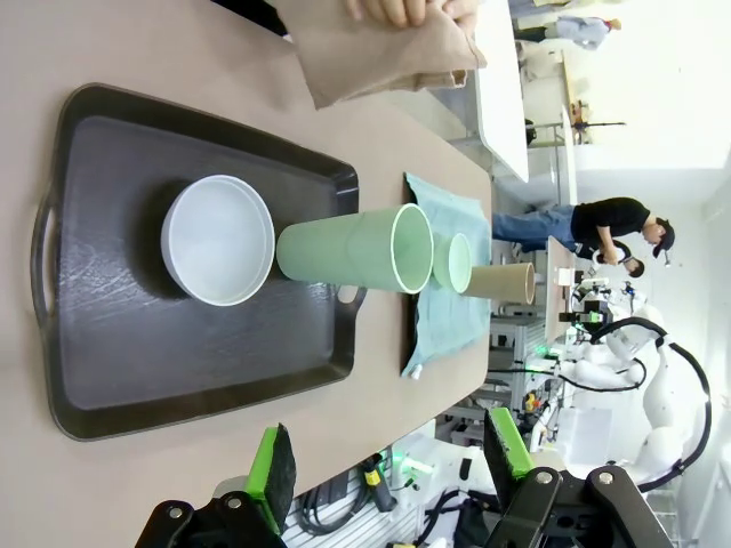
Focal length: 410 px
- camera to the spot at pixel (x=687, y=299) distance pls
In centimeters, please. A rough figure will do.
= 412
- Estimate the camera's range to the spot at pixel (x=23, y=191). In centimeters, please. A rough figure will do.
= 24
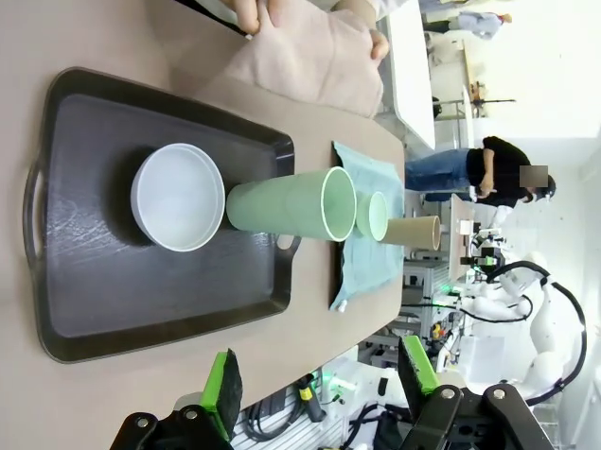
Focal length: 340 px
- camera to the spot at pixel (x=185, y=256) distance pls
In centimeters, please. A rough figure will do.
= 45
- Estimate the camera's range to the spot at pixel (x=580, y=203). In centimeters, please. A rough figure will do.
= 407
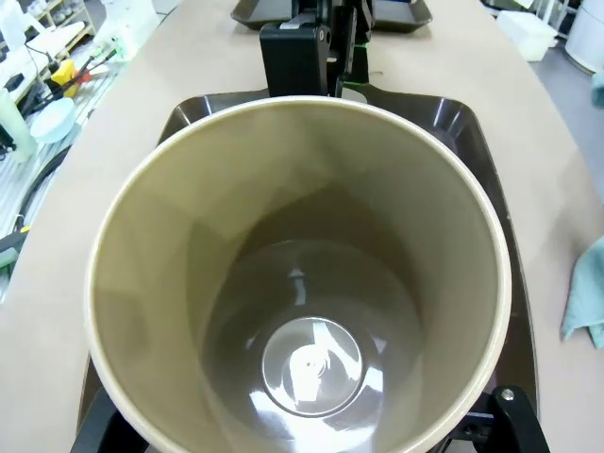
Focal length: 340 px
- camera to the spot at pixel (x=226, y=37) distance pls
In centimeters, please. A rough figure will do.
= 42
- Estimate the camera's range to the spot at pixel (x=589, y=120). In centimeters, please. A rough figure will do.
= 155
